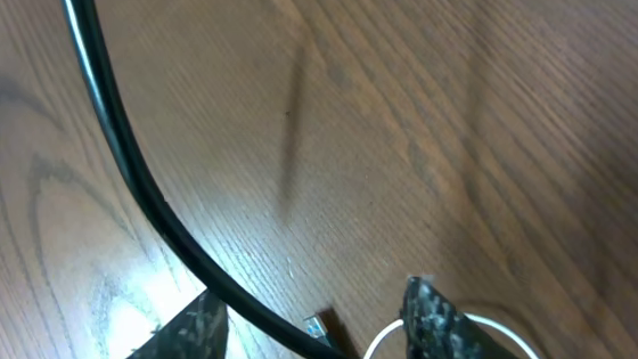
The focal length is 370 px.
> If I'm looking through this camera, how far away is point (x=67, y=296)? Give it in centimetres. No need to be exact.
Roughly 26 cm
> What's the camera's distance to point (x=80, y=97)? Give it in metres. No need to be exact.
Roughly 0.29 m
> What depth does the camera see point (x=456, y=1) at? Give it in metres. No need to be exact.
Roughly 0.26 m
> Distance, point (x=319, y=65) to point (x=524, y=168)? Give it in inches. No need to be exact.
Roughly 6 in
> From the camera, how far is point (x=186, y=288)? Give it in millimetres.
Roughly 246 mm
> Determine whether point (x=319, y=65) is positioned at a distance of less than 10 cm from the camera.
No
